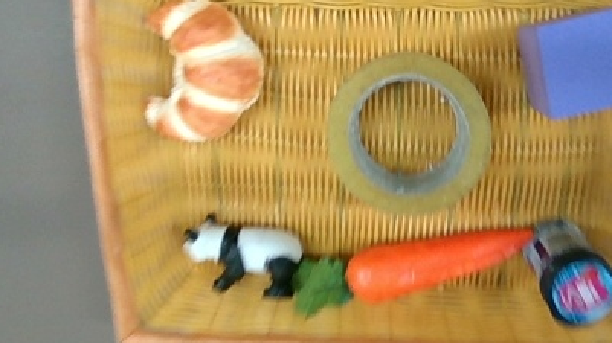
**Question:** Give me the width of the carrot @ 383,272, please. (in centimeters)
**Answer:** approx. 3.2 cm

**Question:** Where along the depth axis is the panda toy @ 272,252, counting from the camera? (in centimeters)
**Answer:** approx. 43.9 cm

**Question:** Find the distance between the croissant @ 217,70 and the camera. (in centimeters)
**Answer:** approx. 39.1 cm

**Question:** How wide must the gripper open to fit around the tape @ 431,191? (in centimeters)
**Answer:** approx. 10.8 cm

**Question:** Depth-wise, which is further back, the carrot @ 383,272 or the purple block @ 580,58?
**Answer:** the carrot

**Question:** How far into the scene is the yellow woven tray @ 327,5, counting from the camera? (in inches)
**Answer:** approx. 16.8 in

